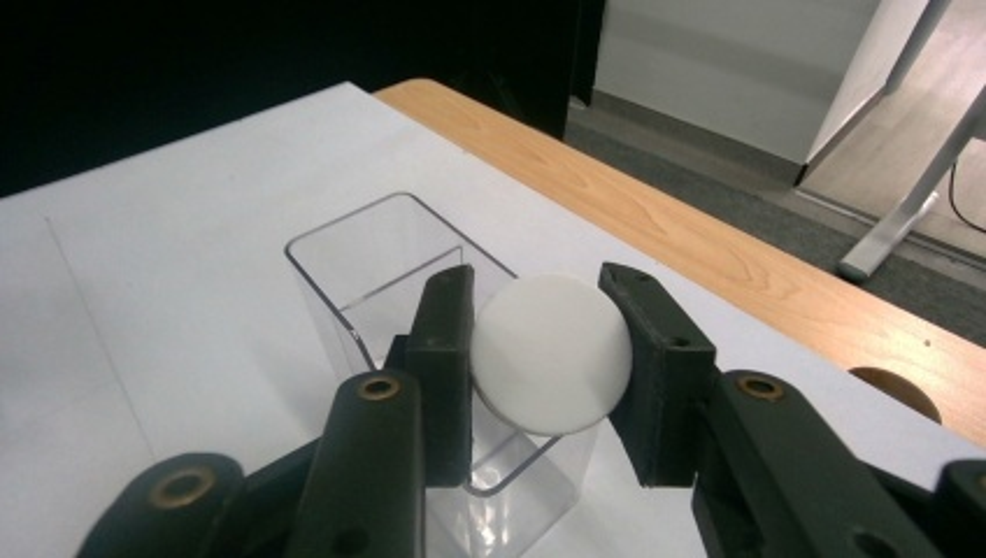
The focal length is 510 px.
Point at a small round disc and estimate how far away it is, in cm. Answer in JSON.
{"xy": [552, 356], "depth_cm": 8.6}
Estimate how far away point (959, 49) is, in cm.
215.4
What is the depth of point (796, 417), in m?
0.06
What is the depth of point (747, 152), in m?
1.52
